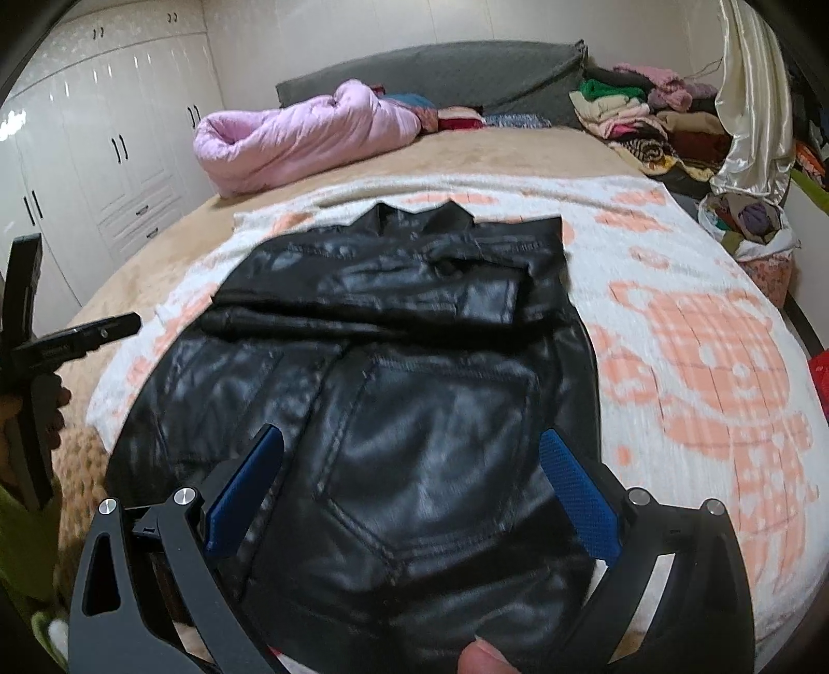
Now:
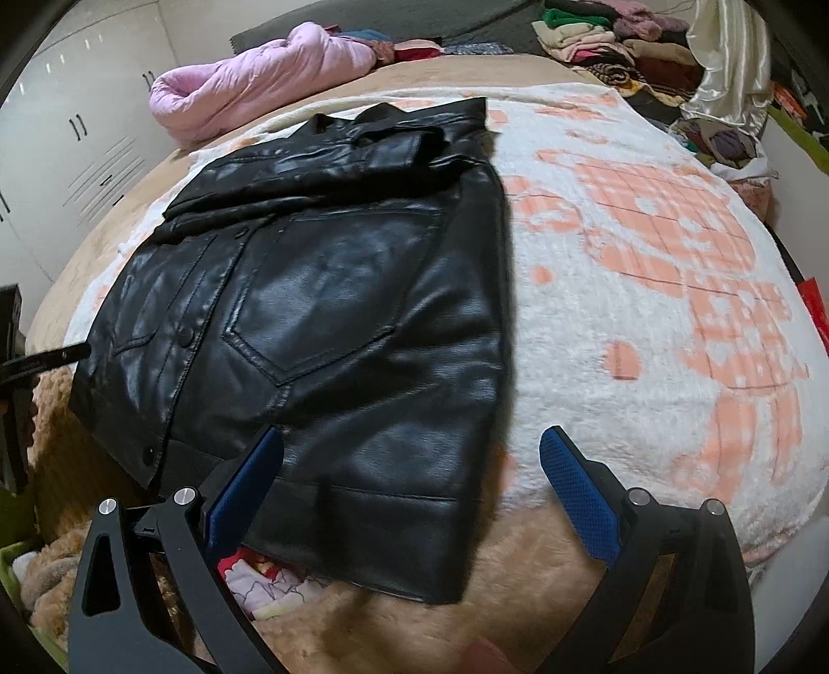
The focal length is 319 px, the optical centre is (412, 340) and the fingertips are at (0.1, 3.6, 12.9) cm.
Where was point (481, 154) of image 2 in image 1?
[566, 299]
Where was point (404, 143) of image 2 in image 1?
[498, 289]
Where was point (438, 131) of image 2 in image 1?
[526, 269]
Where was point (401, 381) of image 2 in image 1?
[511, 571]
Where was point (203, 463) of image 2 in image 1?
[299, 614]
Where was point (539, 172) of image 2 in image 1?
[617, 320]
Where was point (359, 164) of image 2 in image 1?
[450, 307]
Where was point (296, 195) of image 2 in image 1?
[374, 324]
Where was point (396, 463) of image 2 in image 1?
[506, 633]
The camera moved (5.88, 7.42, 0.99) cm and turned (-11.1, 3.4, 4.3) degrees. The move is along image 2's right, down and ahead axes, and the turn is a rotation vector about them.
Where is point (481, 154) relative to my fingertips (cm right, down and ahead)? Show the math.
In image 1: (566, 299)
Lens distortion: too large to triangulate
Depth ~ 24.6 cm
Right of the camera ~ 6.2 cm
Down from the camera ~ -16.7 cm
From the fingertips = (right, down, depth) - fingertips = (6.2, -16.7, 24.6) - (0.1, 3.6, 12.9) = (6.1, -20.3, 11.7) cm
Between the fingers? no
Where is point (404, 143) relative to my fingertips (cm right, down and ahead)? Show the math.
In image 1: (498, 289)
Lens distortion: too large to triangulate
Depth ~ 23.6 cm
Right of the camera ~ -0.6 cm
Down from the camera ~ -16.9 cm
From the fingertips = (right, down, depth) - fingertips = (-0.6, -16.9, 23.6) - (0.1, 3.6, 12.9) = (-0.7, -20.5, 10.7) cm
Between the fingers? no
